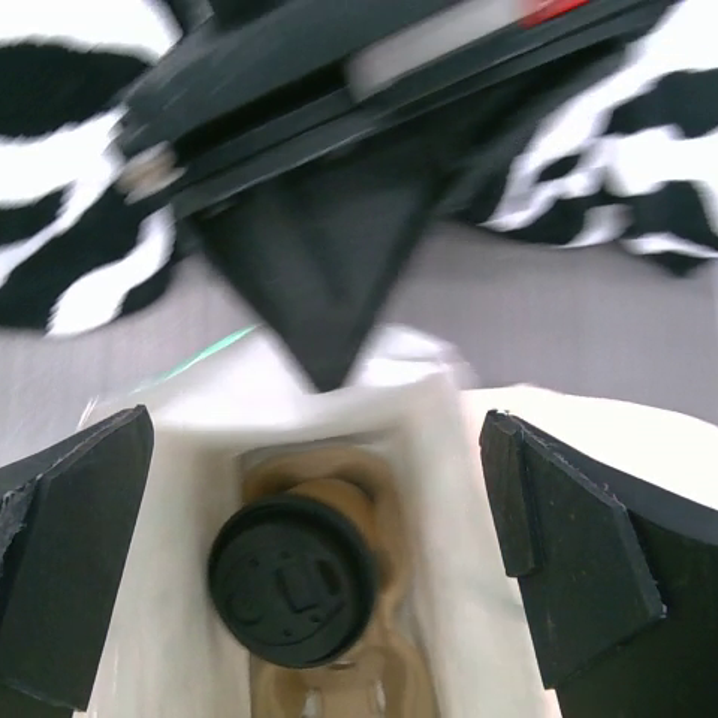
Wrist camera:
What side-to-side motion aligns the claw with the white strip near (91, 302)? For the white strip near (91, 302): 15.7 cm to the left.
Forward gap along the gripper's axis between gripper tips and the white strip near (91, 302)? The white strip near (91, 302) is 19.8 cm ahead.
